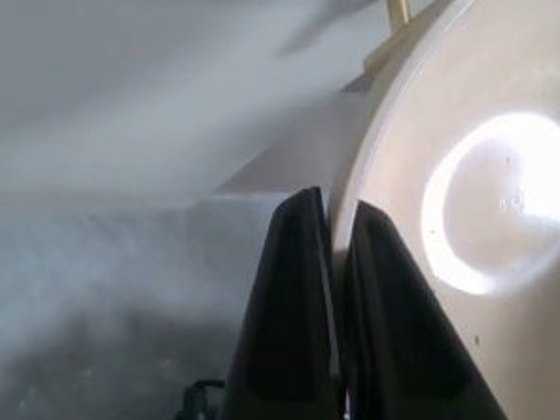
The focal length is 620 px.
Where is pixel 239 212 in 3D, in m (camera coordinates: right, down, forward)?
(-0.057, 0.005, 0.880)

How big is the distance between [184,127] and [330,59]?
11.5 cm

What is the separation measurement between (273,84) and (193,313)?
53.5cm

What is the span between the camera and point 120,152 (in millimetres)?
422

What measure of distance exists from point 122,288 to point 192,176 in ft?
1.06

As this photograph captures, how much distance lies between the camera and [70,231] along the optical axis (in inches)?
30.61

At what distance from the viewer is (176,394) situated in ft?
2.60

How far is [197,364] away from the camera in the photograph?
31.93 inches

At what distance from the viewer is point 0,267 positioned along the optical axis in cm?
73.4

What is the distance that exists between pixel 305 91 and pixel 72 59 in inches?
5.27

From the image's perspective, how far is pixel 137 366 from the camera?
777 millimetres

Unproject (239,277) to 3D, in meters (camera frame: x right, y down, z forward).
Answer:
(-0.056, 0.095, 0.861)

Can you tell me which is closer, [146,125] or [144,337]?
[146,125]

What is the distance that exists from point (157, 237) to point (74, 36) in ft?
1.89

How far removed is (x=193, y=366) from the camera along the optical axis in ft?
2.65

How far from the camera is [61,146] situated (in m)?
0.40

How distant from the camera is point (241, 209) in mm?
883

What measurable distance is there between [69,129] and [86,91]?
0.192 ft

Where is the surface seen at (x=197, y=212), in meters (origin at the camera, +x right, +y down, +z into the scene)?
(-0.113, 0.005, 0.853)

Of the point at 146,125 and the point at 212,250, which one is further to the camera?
the point at 212,250
